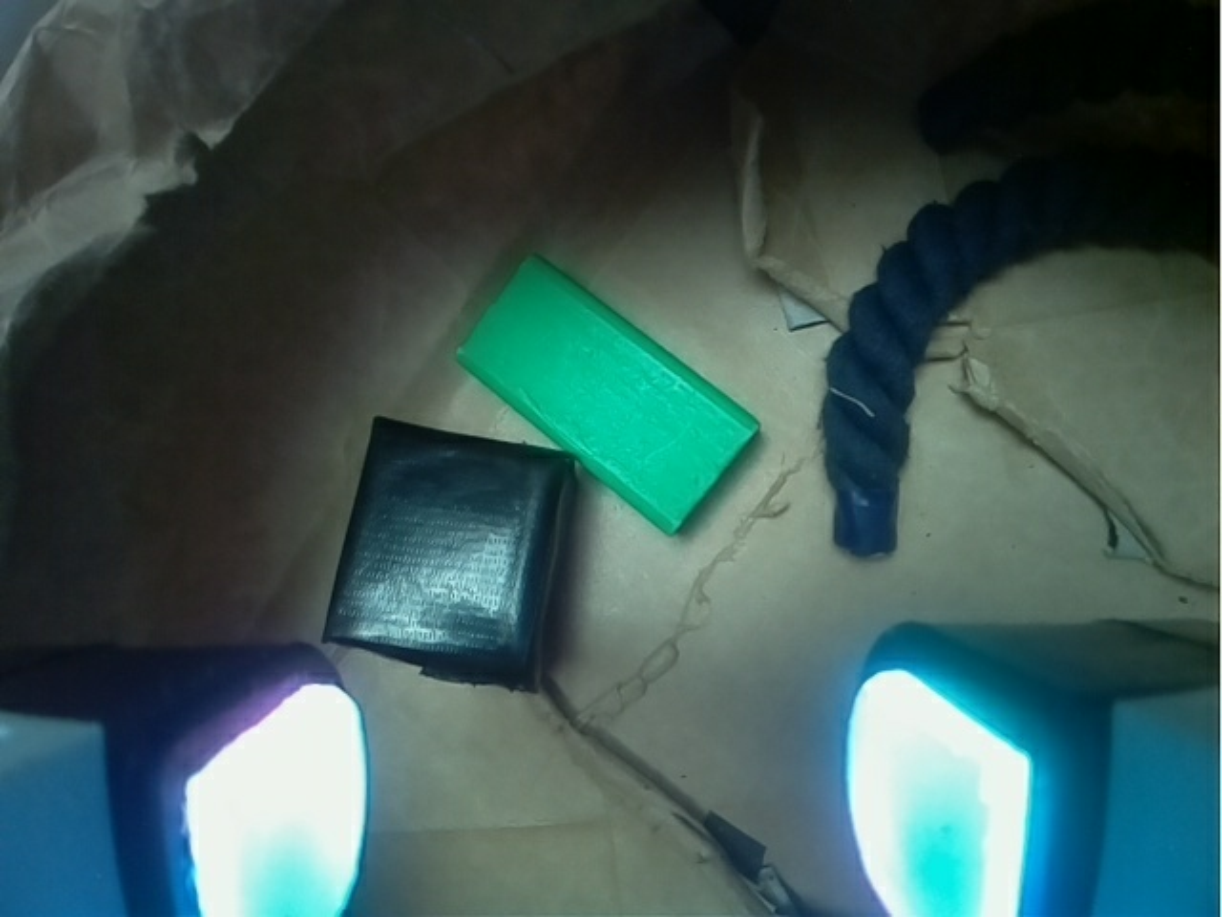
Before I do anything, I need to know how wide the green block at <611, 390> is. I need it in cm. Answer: 2.9 cm.
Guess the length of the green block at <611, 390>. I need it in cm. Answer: 6.1 cm.
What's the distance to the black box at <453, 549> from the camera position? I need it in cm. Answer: 12.2 cm.
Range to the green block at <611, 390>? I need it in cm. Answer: 12.9 cm.
